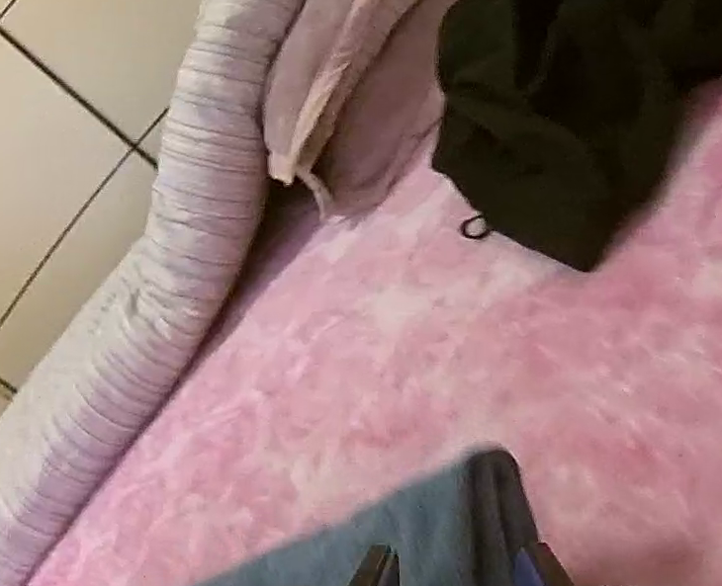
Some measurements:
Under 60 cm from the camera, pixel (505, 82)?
yep
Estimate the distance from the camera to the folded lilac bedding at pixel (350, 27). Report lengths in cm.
75.6
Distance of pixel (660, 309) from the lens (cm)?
30.5
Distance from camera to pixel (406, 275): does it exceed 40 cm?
yep
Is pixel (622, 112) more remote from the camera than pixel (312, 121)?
nope
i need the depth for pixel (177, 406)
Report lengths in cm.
83.6
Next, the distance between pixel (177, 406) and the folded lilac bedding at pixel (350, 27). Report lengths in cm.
46.6
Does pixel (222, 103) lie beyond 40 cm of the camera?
yep
